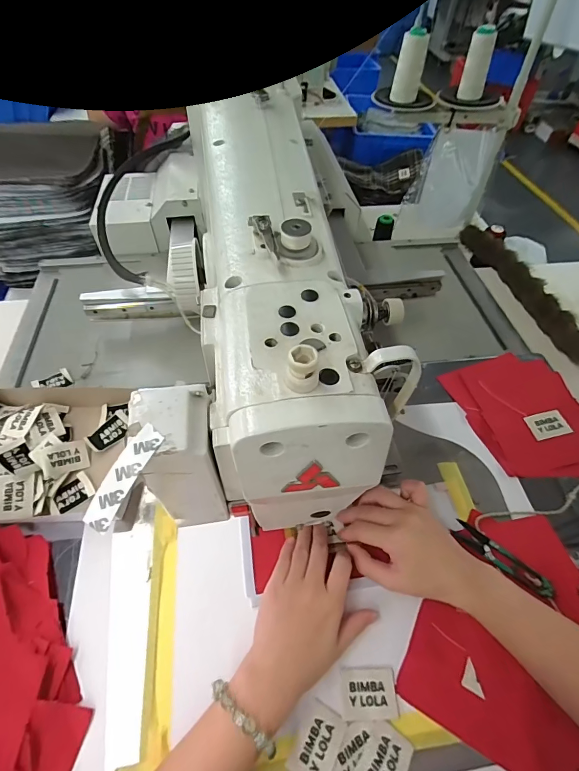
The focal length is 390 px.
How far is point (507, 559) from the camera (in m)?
0.403
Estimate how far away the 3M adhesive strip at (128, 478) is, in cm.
20.6
